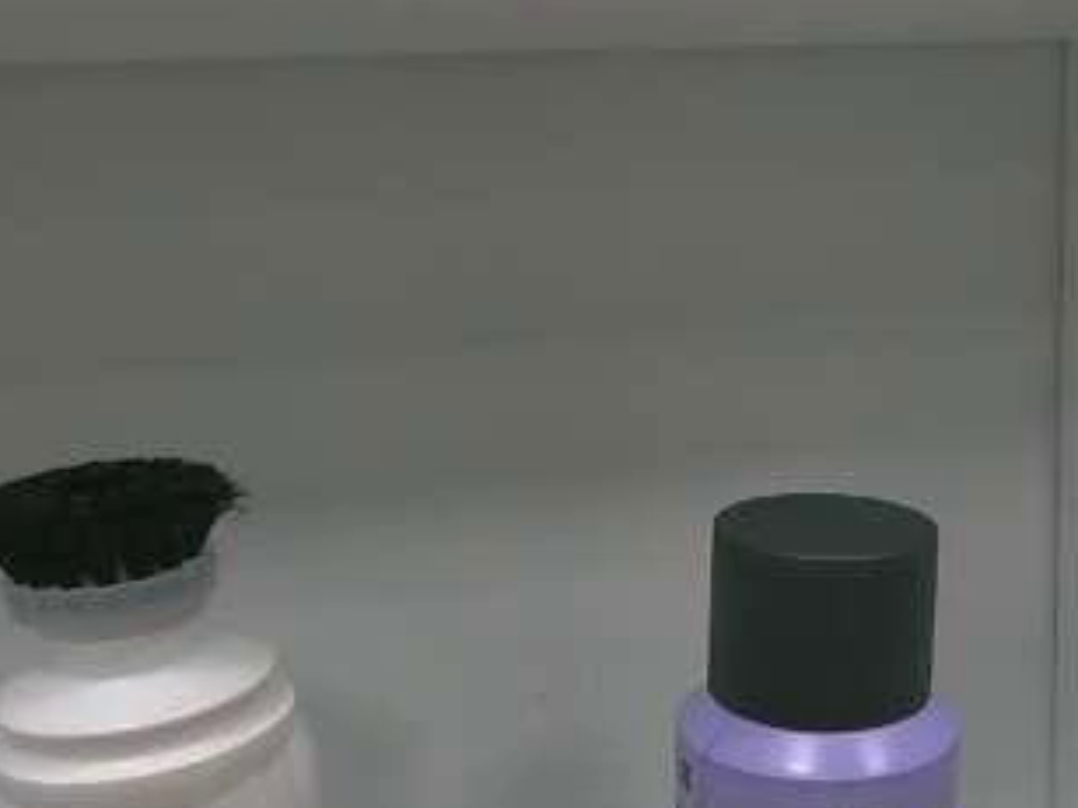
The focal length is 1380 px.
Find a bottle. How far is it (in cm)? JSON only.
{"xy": [817, 736], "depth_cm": 18.5}
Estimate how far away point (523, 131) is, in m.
0.25
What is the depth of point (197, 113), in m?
0.23
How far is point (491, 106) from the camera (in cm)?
24.5
